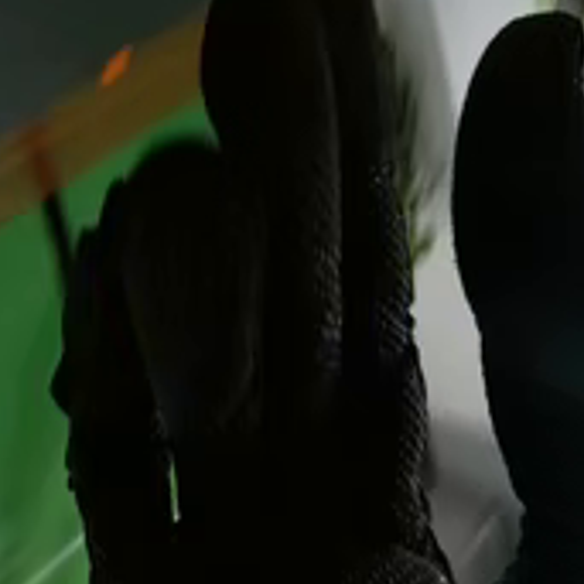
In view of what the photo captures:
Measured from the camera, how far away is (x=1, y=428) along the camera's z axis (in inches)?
43.29

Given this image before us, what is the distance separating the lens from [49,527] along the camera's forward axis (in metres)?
1.14

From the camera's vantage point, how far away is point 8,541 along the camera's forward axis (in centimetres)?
109.5

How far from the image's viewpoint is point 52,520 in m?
1.15

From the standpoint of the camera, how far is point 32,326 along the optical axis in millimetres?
1129
